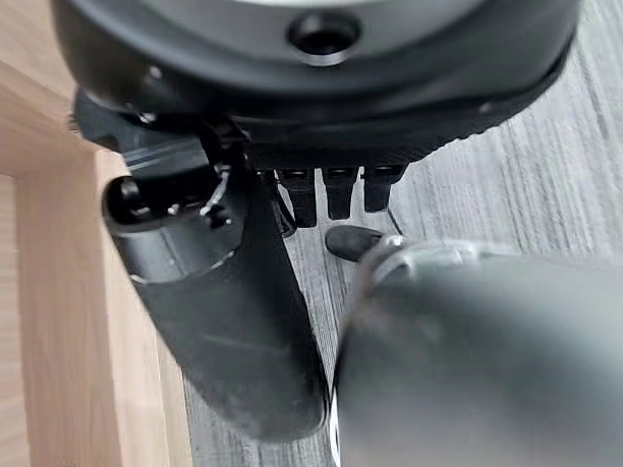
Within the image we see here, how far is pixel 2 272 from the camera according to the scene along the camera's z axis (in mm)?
556

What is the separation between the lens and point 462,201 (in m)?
0.536

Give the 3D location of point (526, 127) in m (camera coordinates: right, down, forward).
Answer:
(0.361, -0.177, 0.532)

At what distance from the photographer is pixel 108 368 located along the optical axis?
0.542 meters

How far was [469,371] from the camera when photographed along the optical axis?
0.088 m

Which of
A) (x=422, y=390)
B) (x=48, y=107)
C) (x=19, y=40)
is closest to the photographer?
(x=422, y=390)

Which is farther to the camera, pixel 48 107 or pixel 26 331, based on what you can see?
pixel 26 331

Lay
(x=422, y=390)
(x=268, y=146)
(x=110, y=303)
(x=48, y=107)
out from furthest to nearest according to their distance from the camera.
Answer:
(x=110, y=303)
(x=48, y=107)
(x=422, y=390)
(x=268, y=146)

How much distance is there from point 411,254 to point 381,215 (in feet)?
1.511

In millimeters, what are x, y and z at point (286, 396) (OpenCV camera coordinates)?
(-7, 46, 86)

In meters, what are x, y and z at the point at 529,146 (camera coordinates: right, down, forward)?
(0.363, -0.145, 0.527)

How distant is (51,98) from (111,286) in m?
0.314

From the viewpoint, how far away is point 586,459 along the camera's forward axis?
0.068 metres

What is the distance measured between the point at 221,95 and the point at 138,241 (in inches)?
1.19

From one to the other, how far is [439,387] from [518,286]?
38mm

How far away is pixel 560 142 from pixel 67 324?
3.029 feet

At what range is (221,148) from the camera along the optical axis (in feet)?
0.198

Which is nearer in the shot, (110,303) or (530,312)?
(530,312)

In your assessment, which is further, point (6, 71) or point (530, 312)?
point (6, 71)

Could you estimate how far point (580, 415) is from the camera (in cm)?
7.4

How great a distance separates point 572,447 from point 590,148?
24.07 inches

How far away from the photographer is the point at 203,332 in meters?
0.068

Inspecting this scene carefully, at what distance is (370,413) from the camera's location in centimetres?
9.0
